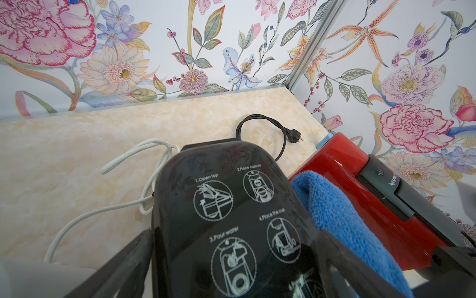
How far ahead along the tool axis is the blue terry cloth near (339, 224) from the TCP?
1.4 cm

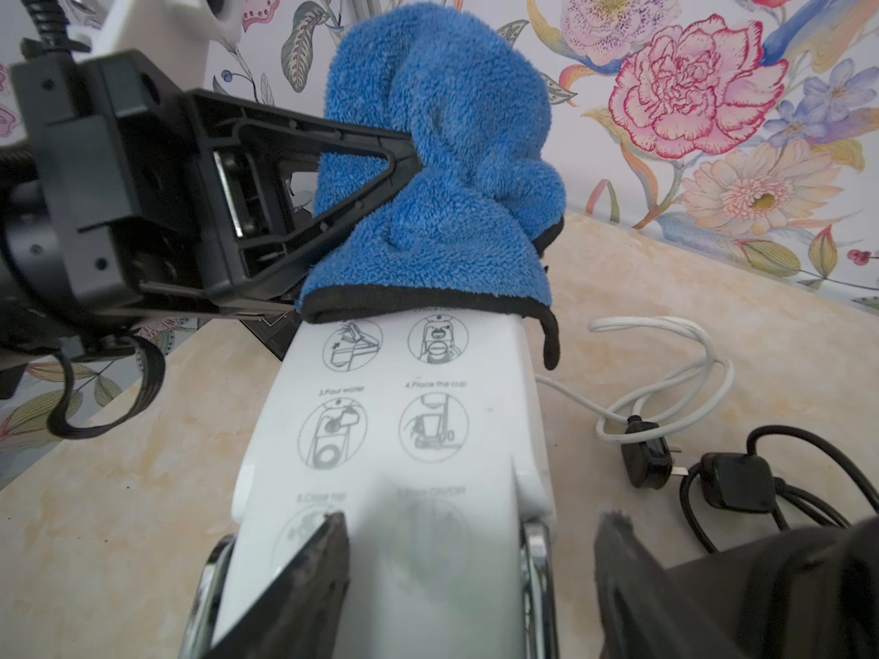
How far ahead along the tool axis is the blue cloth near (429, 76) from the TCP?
9.9 cm

